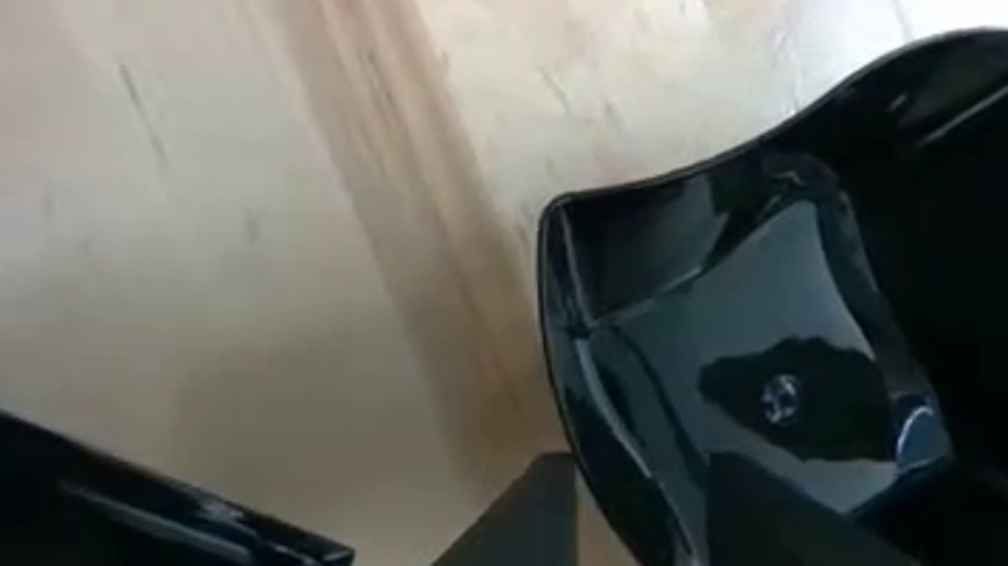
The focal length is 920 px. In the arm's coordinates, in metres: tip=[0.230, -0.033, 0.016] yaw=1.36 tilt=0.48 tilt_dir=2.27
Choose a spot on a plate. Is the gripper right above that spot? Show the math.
Plate: pixel (891, 353)
Going straight down, the gripper lands at: (652, 497)
Offset right in the image ~ 0.044 m
Offset up in the image ~ 0.019 m
Image right, in the arm's axes = (cos(yaw), sin(yaw)) = (cos(1.36), sin(1.36)) = (0.209, 0.978)
Image up, in the arm's axes = (-sin(yaw), cos(yaw)) = (-0.978, 0.209)
Move = offset right * image right + offset up * image up = 0.044 * (0.209, 0.978) + 0.019 * (-0.978, 0.209) = (-0.009, 0.047) m
New position = tip + move = (0.230, -0.033) + (-0.009, 0.047) = (0.221, 0.014) m
Distance to move = sqrt((-0.009)**2 + 0.047**2) = 0.048 m
Lined up (within 0.02 m)? 0.048 >= 0.02, so no
